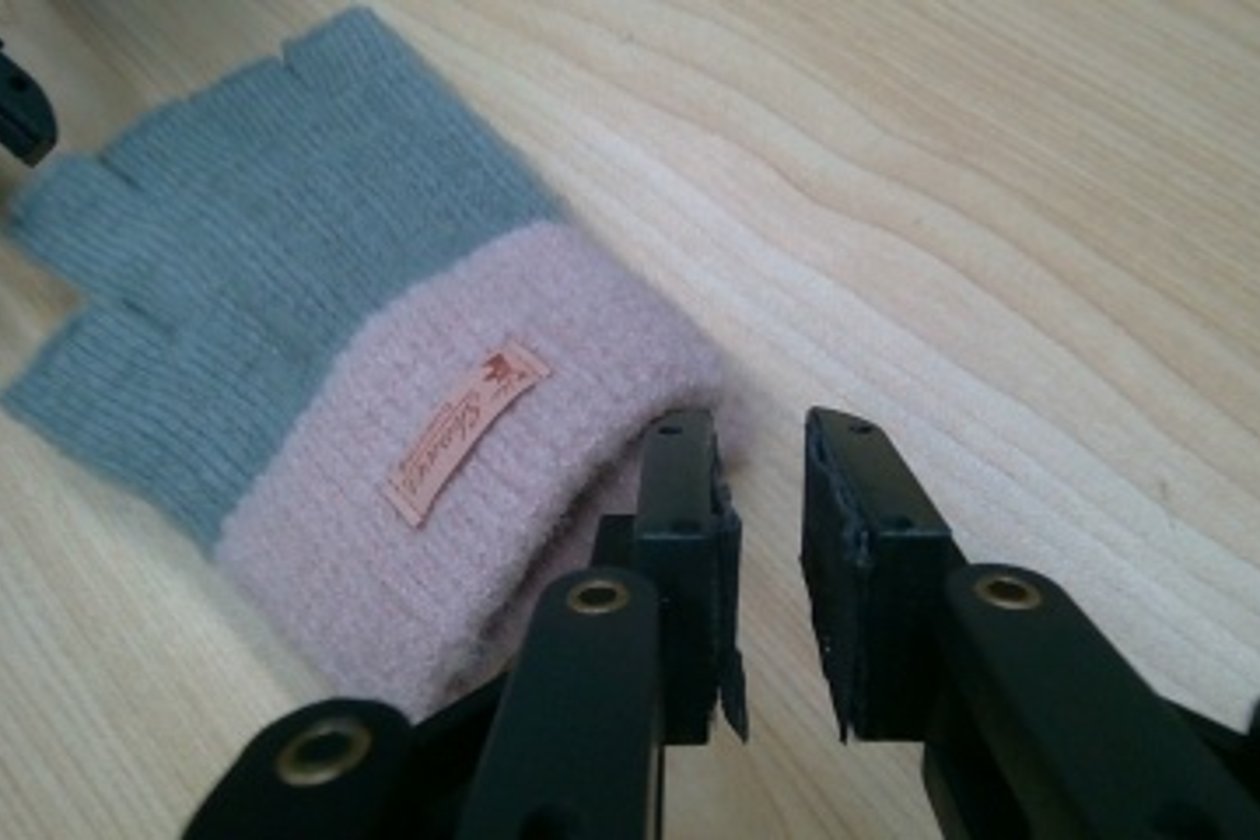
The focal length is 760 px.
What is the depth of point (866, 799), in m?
0.130
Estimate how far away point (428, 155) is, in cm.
17.7
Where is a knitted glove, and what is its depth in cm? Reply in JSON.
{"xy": [323, 253], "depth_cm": 16.5}
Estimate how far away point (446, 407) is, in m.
0.120
